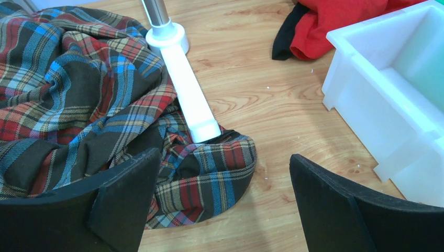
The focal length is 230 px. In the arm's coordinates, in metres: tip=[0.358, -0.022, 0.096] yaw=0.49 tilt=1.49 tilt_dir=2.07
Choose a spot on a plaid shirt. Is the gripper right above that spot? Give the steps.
Plaid shirt: pixel (78, 94)
Where the gripper would land: (234, 189)
Gap right in the image ≈ -0.140 m
Gap up in the image ≈ 0.073 m
Image right, in the arm's axes = (cos(yaw), sin(yaw)) = (cos(0.49), sin(0.49)) = (0.882, 0.471)
Image up, in the arm's axes = (-sin(yaw), cos(yaw)) = (-0.471, 0.882)
Move = gap right * image right + gap up * image up = -0.140 * (0.882, 0.471) + 0.073 * (-0.471, 0.882) = (-0.158, -0.002) m
Goal = tip + move = (0.358, -0.022) + (-0.158, -0.002) = (0.200, -0.024) m
Distance to move = sqrt((-0.158)^2 + (-0.002)^2) = 0.158 m
Lined up (within 0.02 m)? 0.158 >= 0.02, so no
